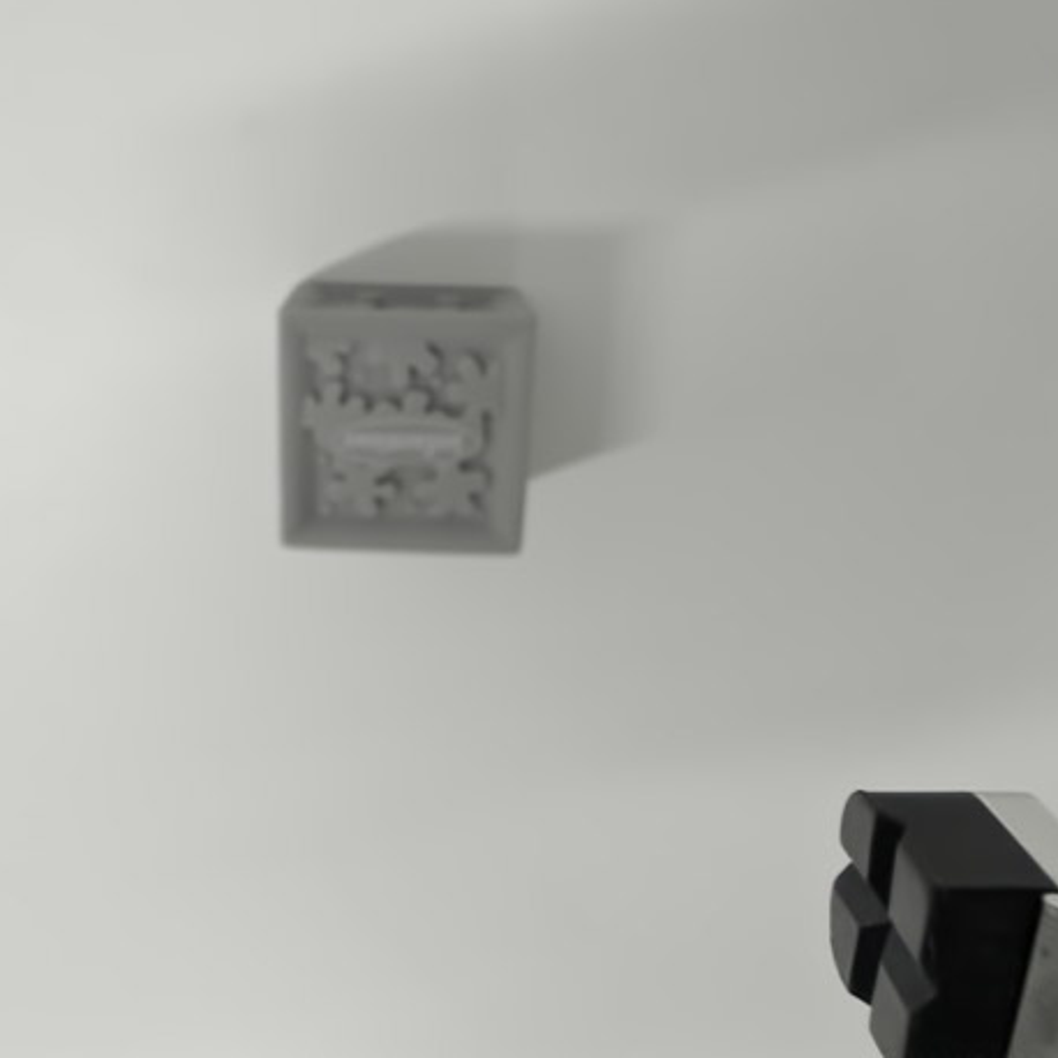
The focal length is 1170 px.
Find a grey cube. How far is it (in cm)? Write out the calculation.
Location: (407, 377)
Edges: (282, 412), (527, 421)
Apparent size = sqrt((527 - 282)**2 + (421 - 412)**2) = 245 px
True size ~ 5.3 cm
Depth = focal length * true size / apparent size = 1170 * 5.3 / 245 = 25.3 cm
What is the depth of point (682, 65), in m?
0.279
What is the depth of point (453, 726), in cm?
33.0
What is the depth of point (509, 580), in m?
0.317
